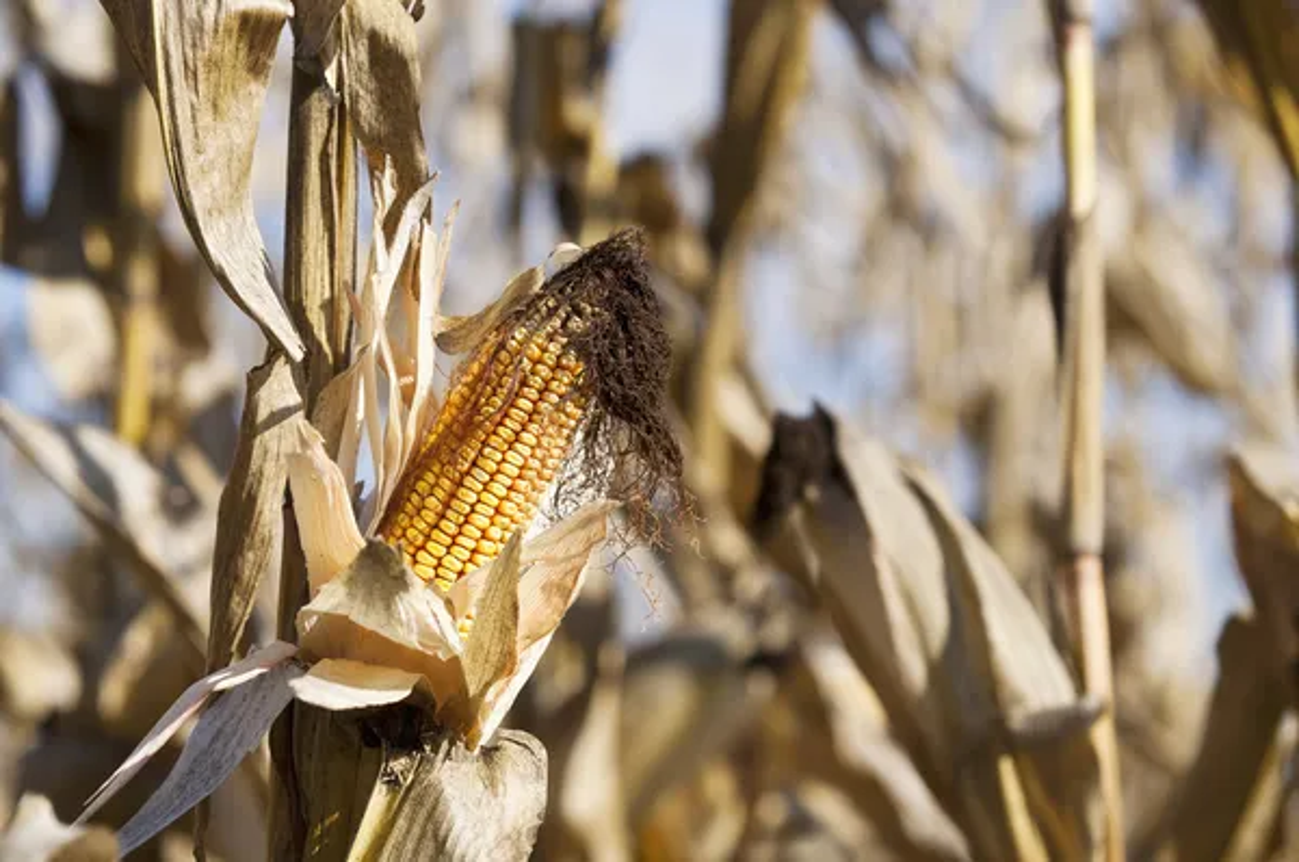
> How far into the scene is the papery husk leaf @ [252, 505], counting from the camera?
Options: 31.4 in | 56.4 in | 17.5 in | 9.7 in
31.4 in
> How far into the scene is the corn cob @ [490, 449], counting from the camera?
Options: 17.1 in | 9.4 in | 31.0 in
31.0 in
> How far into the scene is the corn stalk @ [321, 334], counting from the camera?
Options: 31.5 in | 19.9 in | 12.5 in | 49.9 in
31.5 in
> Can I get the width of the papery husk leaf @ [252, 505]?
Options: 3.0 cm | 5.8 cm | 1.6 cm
3.0 cm
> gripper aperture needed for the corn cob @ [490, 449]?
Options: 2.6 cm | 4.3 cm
4.3 cm
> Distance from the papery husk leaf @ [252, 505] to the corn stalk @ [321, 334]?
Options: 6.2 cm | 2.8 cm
6.2 cm
